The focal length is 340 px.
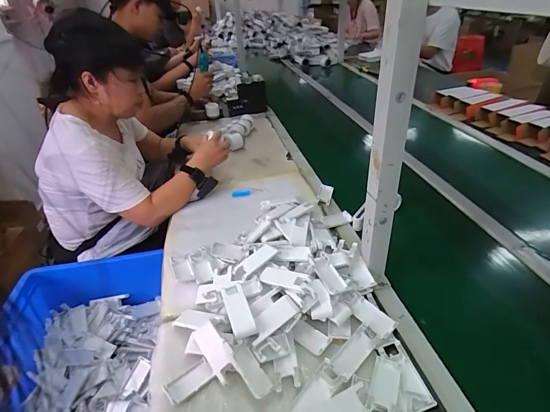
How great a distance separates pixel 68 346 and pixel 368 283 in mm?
721

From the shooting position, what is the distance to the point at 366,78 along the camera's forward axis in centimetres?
209.4

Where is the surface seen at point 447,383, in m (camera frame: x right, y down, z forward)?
(0.263, 0.271, 0.520)

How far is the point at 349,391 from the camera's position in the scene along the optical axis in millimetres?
493

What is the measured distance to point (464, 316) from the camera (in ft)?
2.33

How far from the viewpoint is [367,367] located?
0.54 metres

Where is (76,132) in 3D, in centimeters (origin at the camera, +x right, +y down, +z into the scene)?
(-52.2, -19.2, 89.8)

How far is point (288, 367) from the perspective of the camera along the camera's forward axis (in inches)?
21.52

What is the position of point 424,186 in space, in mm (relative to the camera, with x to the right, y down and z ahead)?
(439, -59, 1007)

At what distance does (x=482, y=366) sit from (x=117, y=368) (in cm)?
78.1

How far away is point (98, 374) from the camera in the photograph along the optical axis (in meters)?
0.78

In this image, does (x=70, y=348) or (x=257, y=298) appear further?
(x=70, y=348)

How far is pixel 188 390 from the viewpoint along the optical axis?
519 millimetres

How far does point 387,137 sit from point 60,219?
0.93 meters

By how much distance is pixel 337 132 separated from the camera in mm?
1632

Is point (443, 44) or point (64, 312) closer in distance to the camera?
point (64, 312)

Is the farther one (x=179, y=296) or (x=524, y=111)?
(x=524, y=111)

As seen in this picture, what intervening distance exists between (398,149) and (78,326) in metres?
0.85

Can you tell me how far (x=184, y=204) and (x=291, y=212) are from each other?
33.5cm

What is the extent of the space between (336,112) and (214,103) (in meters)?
0.57

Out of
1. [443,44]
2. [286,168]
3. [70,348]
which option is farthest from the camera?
[443,44]

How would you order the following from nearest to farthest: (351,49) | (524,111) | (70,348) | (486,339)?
1. (486,339)
2. (70,348)
3. (524,111)
4. (351,49)

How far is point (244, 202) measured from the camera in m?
0.96
